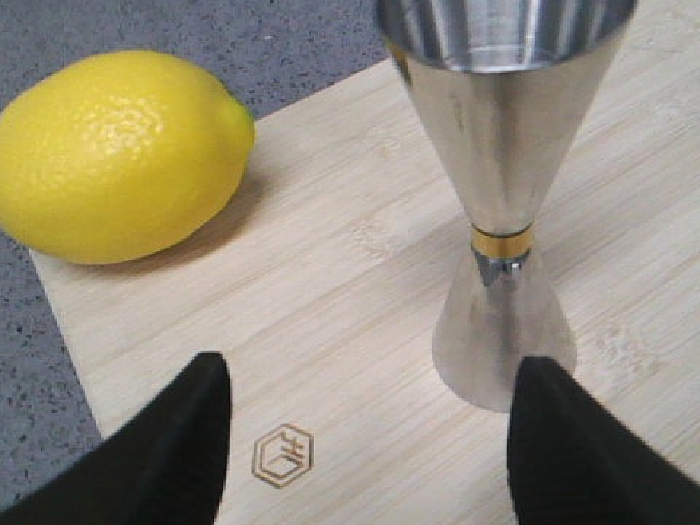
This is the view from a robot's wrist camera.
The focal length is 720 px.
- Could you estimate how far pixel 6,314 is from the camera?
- around 0.275 metres
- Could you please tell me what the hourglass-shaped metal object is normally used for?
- It is normally used for measuring liquids when mixing drinks.
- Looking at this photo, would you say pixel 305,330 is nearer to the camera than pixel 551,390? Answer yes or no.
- no
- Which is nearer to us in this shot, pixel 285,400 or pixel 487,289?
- pixel 487,289
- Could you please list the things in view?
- Lemon, metal jigger, wooden board, speckled counter, black gripper fingers
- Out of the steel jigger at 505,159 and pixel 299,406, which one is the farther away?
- pixel 299,406
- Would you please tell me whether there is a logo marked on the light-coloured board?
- Yes, there is a hexagonal logo marked on the board.
